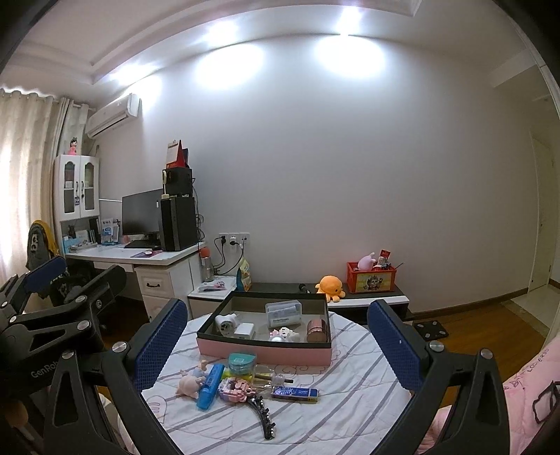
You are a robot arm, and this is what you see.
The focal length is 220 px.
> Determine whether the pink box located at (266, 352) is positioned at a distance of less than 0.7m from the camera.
yes
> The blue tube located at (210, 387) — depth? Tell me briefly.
Its depth is about 0.29m.
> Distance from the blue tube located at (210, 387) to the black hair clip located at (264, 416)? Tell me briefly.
That's roughly 0.11m.
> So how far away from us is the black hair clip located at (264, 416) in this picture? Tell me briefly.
Close to 0.25m.
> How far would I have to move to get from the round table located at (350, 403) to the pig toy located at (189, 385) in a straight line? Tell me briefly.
Roughly 0.27m in a straight line.
